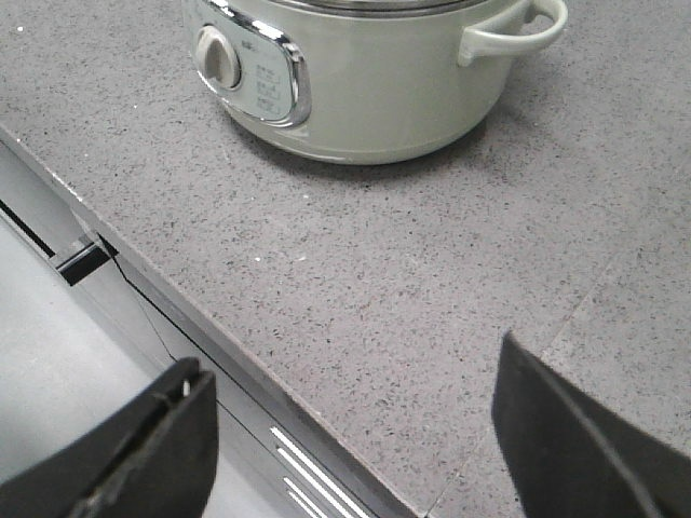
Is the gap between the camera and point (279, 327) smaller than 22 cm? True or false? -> false
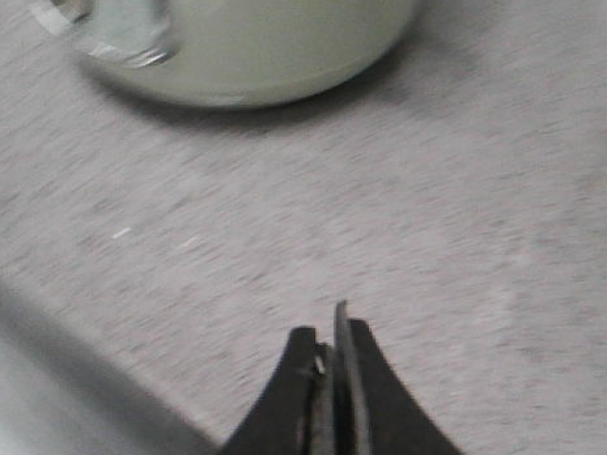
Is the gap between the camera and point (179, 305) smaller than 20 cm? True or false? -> false
